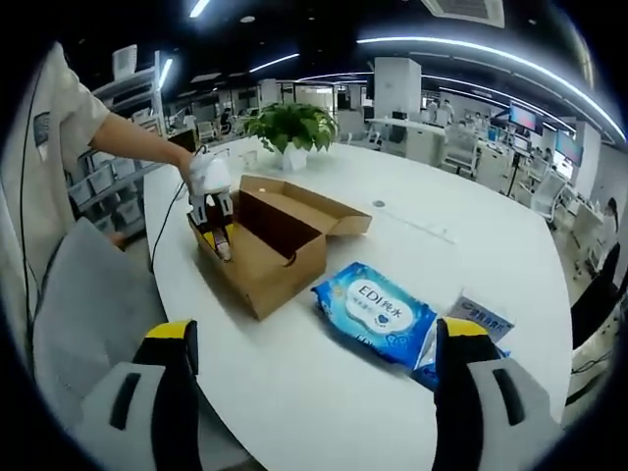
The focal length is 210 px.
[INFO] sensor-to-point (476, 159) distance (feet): 6.9
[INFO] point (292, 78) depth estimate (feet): 16.9
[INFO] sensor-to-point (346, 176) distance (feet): 2.6
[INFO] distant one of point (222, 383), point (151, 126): point (151, 126)
